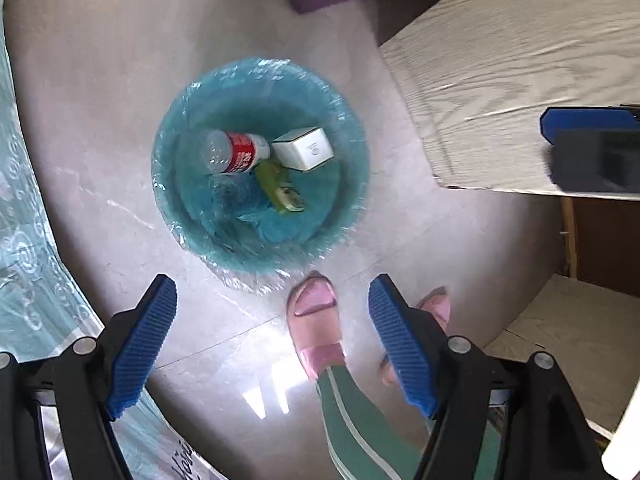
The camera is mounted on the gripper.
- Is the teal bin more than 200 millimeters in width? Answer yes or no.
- yes
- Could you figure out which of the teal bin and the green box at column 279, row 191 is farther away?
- the green box
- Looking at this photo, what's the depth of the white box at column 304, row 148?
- approximately 409 millimeters
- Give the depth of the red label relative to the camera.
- approximately 442 millimeters
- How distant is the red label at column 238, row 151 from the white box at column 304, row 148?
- approximately 95 millimeters
